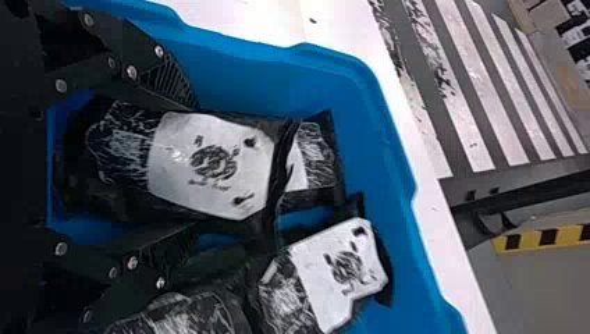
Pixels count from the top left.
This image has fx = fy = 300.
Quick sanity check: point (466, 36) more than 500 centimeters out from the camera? no
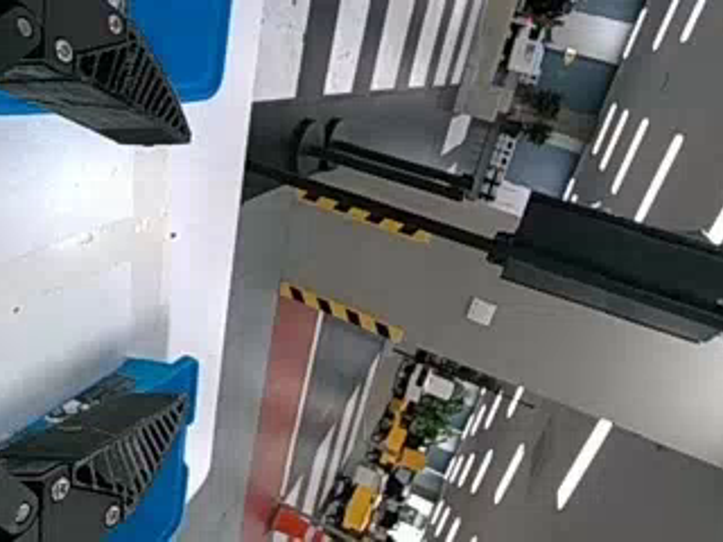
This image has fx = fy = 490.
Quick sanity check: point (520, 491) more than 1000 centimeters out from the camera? no
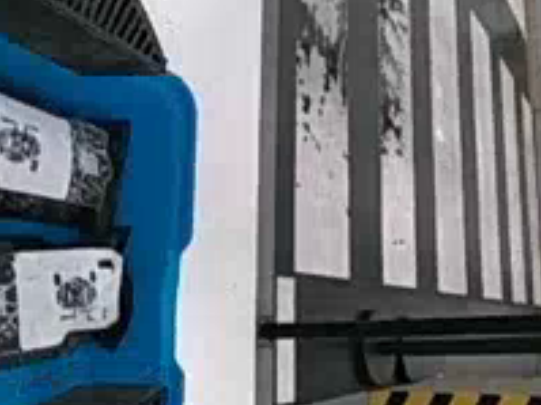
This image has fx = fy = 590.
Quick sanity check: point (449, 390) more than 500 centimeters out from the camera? no
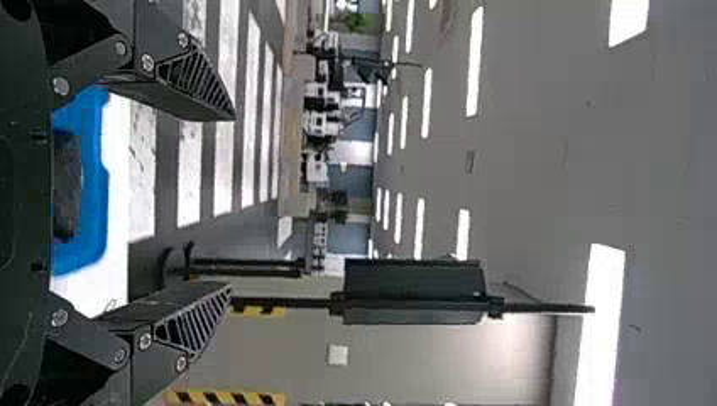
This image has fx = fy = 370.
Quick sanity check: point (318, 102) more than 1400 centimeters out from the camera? no
